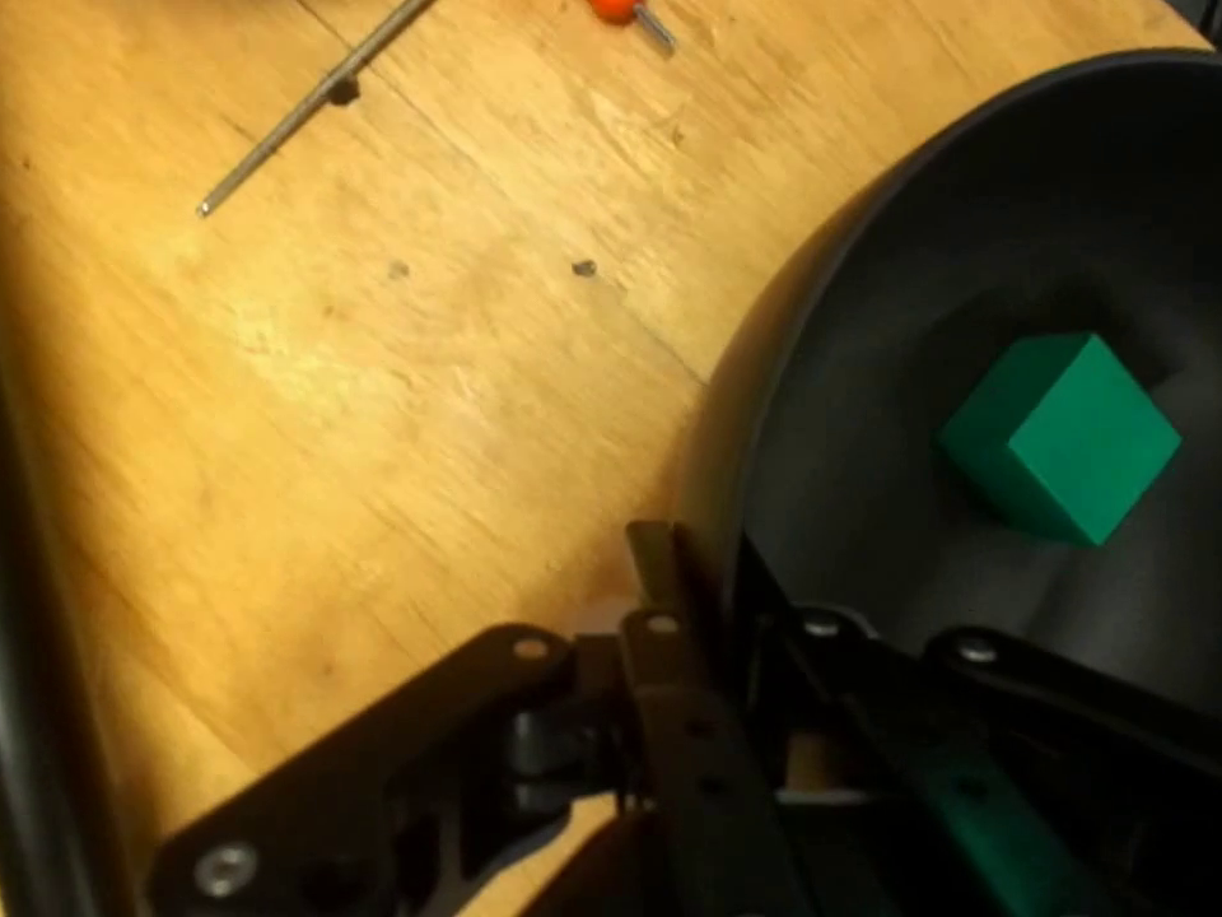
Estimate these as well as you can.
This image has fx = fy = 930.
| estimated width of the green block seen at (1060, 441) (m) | 0.037 |
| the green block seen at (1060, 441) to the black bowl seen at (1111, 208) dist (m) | 0.044 |
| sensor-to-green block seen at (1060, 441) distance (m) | 0.179 |
